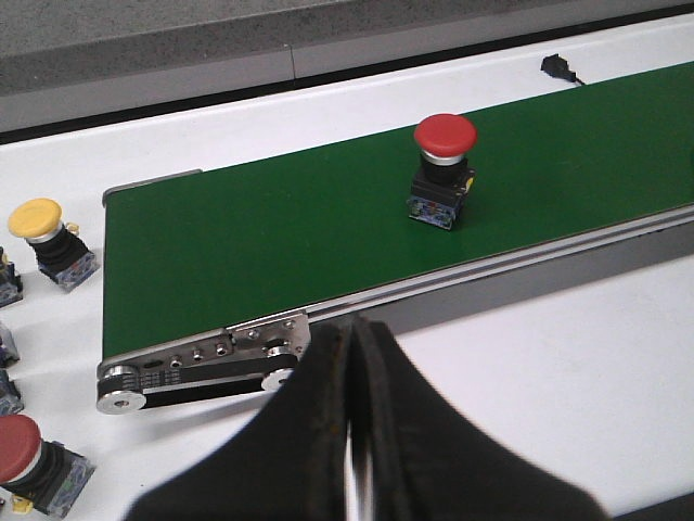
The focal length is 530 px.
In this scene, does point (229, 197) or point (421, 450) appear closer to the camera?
point (421, 450)

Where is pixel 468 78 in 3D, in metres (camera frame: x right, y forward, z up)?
(0.139, 0.612, 0.181)

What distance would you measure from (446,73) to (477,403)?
397 millimetres

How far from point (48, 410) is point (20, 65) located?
33.5 cm

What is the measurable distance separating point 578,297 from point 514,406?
10.7cm

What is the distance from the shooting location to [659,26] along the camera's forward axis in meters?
0.661

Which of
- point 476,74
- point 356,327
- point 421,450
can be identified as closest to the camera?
point 421,450

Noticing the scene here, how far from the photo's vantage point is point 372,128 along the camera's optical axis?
564 mm

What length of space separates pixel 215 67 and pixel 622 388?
0.482 meters

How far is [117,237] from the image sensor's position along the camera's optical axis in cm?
39.1

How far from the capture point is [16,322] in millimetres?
429

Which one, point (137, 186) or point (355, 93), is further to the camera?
point (355, 93)

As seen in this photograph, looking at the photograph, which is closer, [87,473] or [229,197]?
[87,473]

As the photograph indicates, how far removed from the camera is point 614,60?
61.9 cm

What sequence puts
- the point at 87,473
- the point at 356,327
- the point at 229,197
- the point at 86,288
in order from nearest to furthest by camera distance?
the point at 356,327, the point at 87,473, the point at 229,197, the point at 86,288

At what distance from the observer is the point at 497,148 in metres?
0.430

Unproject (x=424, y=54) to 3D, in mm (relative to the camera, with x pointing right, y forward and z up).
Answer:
(91, 634, 215)

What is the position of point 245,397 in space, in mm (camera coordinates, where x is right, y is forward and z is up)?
(-73, 379, -114)

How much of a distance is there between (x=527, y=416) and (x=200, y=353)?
0.725 feet

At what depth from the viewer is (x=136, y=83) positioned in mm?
565

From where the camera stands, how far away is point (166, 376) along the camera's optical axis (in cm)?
32.4

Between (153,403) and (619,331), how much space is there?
0.330 m

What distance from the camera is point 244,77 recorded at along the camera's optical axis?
59.4 centimetres
